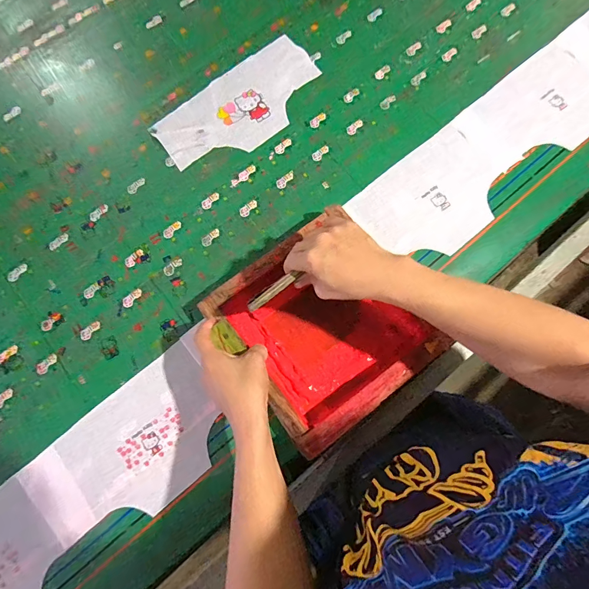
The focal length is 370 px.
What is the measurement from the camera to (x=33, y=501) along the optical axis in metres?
0.503

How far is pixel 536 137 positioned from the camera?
24.03 inches

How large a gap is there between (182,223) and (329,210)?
0.236 metres

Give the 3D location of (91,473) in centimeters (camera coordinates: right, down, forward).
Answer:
(-28.3, 24.9, 51.2)

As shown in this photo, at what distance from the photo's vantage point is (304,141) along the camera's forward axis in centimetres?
61.5

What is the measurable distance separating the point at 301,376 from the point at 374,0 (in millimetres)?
686

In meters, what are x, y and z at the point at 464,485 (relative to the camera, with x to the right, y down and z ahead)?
(0.159, 0.178, 0.344)

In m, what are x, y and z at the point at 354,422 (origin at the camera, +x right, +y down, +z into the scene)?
(0.078, 0.167, 0.481)

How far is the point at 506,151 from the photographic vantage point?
1.990ft

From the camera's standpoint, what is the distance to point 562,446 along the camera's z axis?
0.291 meters

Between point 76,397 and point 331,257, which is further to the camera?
point 76,397

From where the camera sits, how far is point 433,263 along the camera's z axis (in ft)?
1.849

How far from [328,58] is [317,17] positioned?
0.087 metres

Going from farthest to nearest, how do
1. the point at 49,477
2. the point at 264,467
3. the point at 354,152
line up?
the point at 354,152 → the point at 49,477 → the point at 264,467

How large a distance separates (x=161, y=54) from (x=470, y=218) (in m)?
0.609

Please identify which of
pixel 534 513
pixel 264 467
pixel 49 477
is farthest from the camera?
pixel 49 477

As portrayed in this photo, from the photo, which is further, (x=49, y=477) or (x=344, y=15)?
(x=344, y=15)

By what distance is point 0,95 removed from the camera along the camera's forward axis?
0.645m

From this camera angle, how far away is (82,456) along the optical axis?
1.697 feet

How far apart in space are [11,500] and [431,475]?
0.549 meters

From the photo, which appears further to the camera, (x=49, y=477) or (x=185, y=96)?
(x=185, y=96)

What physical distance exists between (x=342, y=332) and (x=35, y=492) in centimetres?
48.0

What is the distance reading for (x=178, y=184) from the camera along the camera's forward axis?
1.977 feet
